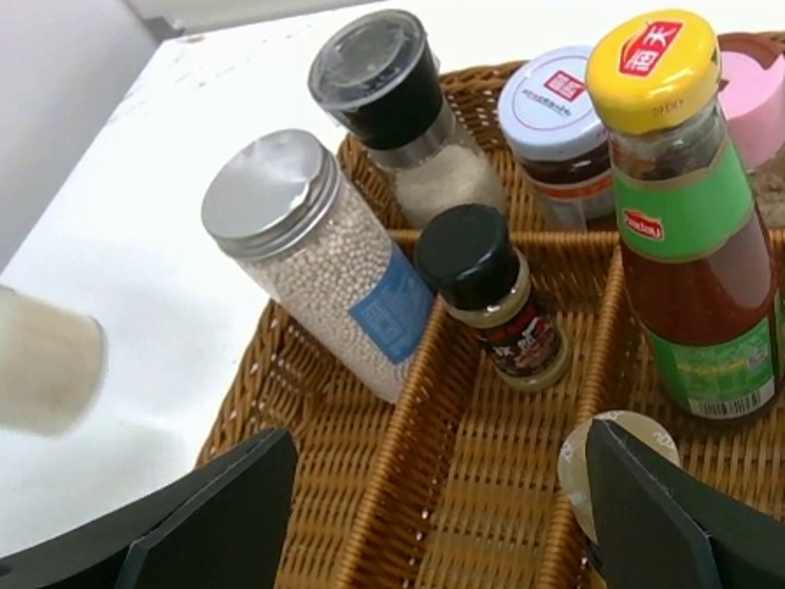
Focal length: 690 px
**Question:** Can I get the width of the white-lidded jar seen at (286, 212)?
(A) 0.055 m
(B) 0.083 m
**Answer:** (A) 0.055 m

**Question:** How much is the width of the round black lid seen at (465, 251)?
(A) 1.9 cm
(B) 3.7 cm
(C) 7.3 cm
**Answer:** (B) 3.7 cm

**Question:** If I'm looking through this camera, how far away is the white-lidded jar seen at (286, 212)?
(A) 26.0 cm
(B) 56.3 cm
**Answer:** (A) 26.0 cm

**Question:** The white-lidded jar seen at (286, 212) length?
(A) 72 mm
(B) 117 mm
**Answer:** (B) 117 mm

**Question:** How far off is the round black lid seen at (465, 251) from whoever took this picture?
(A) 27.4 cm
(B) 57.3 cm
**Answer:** (A) 27.4 cm

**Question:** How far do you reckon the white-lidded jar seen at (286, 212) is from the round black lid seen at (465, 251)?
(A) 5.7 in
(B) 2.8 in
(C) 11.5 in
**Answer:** (B) 2.8 in

